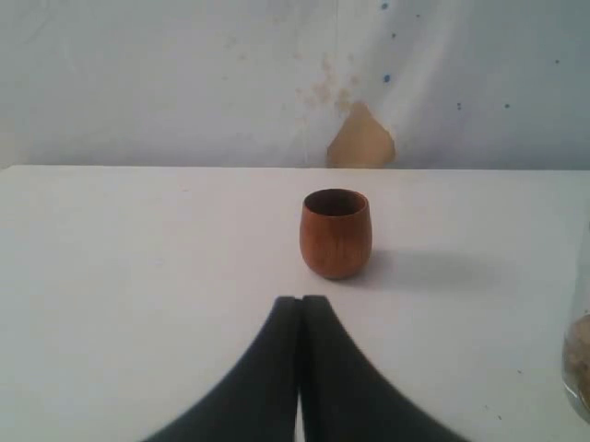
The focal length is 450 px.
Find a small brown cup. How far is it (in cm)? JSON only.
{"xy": [335, 229], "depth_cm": 42.6}
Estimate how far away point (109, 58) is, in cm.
73.7
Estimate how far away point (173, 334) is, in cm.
39.2
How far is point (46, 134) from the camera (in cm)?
81.0
